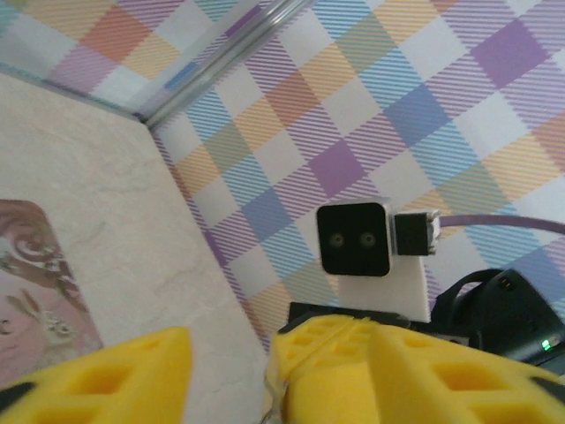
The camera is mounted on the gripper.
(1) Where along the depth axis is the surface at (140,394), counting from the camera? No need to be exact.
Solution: 6 centimeters.
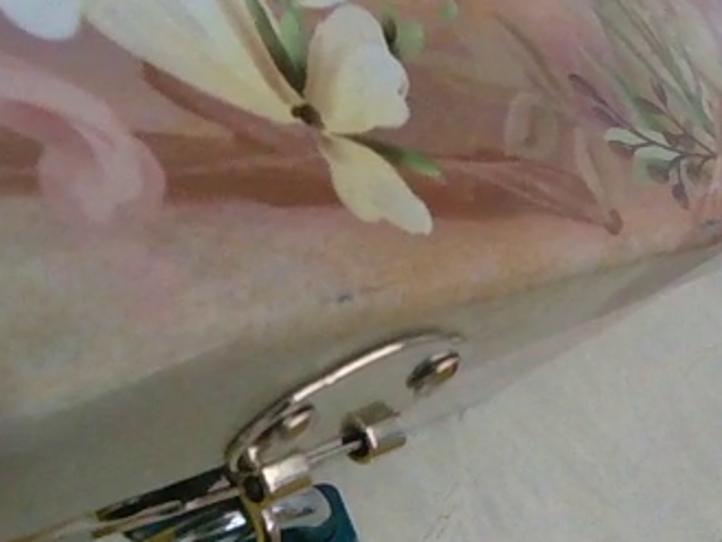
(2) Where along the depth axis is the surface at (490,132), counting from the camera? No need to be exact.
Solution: 9 centimeters.
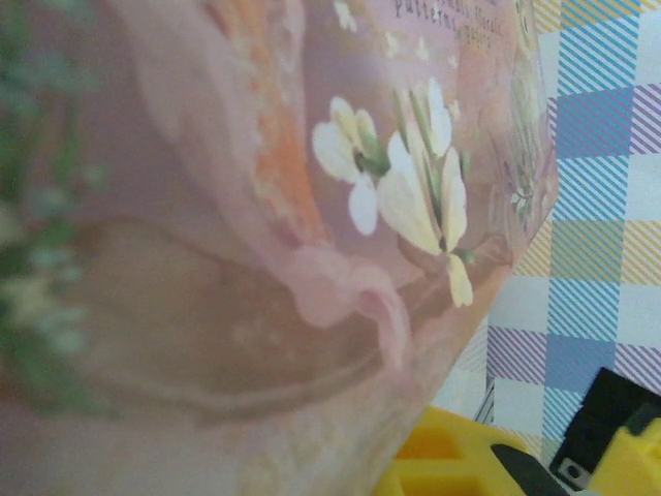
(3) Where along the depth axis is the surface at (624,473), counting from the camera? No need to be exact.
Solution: 14 centimeters.
